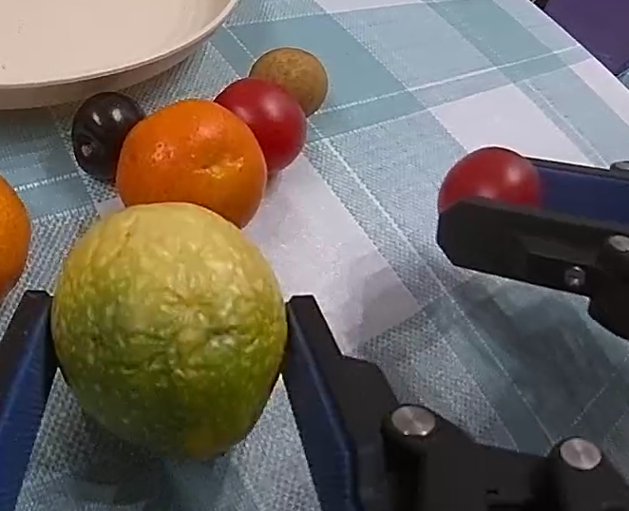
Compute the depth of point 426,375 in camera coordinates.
around 20.7 cm

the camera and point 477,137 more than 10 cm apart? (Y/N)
Y

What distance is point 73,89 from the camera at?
around 19.4 cm

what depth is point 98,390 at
around 10.1 cm

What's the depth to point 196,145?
around 17.8 cm

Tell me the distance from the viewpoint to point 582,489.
around 7.2 cm

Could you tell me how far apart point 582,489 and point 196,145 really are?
around 14.7 cm

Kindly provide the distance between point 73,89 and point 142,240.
around 12.2 cm

